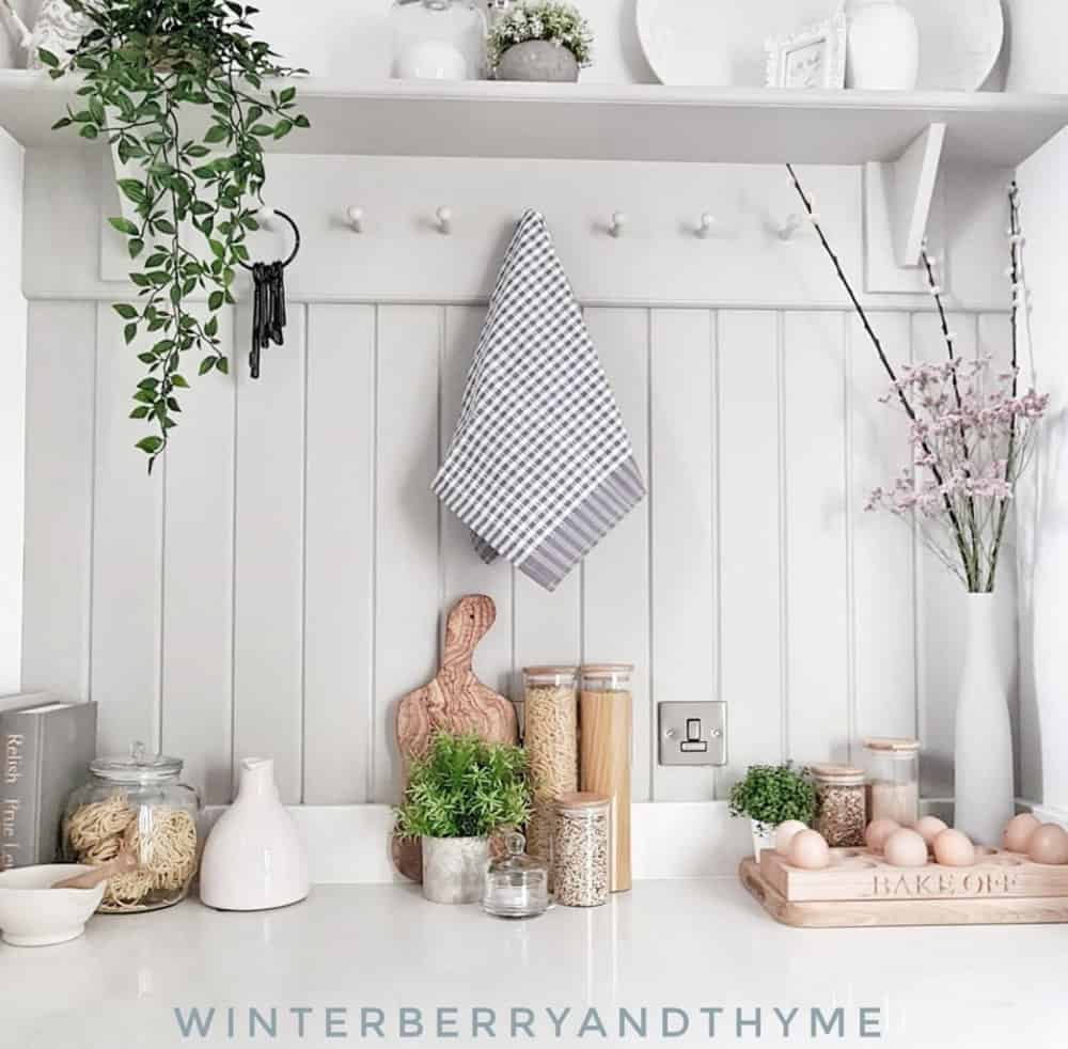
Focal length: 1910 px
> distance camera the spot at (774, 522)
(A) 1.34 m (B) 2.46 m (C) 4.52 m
B
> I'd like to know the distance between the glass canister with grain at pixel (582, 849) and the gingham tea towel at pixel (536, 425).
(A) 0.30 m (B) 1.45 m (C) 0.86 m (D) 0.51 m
D
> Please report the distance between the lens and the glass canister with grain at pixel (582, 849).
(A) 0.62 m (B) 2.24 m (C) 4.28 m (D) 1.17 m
B
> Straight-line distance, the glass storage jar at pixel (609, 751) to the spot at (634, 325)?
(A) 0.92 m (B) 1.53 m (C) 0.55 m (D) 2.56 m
C
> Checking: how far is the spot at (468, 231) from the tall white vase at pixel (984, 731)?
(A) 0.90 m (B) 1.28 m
A
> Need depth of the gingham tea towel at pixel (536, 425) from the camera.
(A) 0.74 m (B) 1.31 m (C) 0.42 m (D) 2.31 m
D
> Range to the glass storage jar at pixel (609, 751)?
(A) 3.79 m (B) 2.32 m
B
